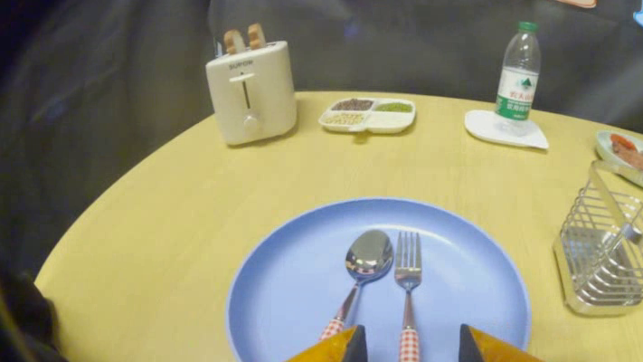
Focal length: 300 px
Query: Could you tell me how far apart the spoon @ (364, 261) and the cream toaster @ (252, 92) really are? Reply in plain English.
Result: The distance is about 33.8 centimetres.
Query: How far into the scene is the cream toaster @ (252, 92), counting from the camera? Reply in plain English.
Result: 43.1 centimetres from the camera.
Query: How far is pixel (549, 79) located from the divided snack tray @ (369, 115)? Reply in plain English.
Result: Around 46.9 centimetres, point to point.
Query: which one closer to camera, the spoon @ (364, 261) or the divided snack tray @ (369, 115)? Reply in plain English.
Result: Should be the spoon.
Query: Give me the depth of the blue plate @ (290, 285). Reply in plain English.
Result: 22.2 centimetres, roughly.
